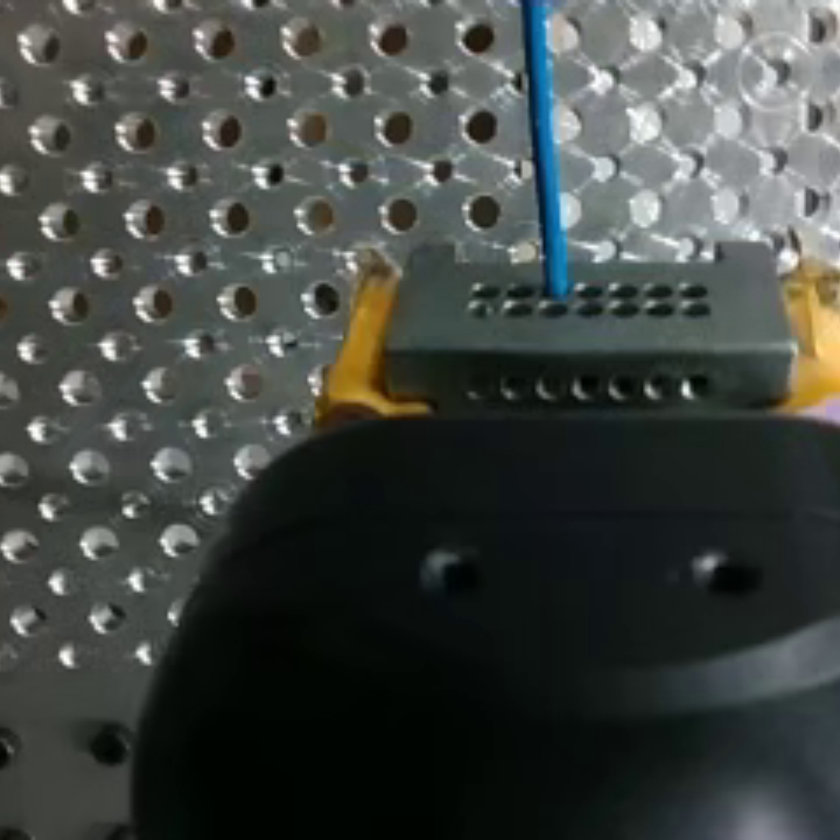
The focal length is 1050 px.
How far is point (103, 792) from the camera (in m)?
0.282
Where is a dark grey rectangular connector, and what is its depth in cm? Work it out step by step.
Position in the image: (670, 337)
Edges: (389, 329), (788, 325)
Size in pixels = sqrt((788 - 389)**2 + (329 - 325)**2) = 399 px
Real size ~ 4.7 cm
Distance from the camera = focal length * real size / size in pixels = 1050 * 4.7 / 399 = 12.4 cm
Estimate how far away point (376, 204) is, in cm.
25.3
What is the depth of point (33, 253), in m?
0.252
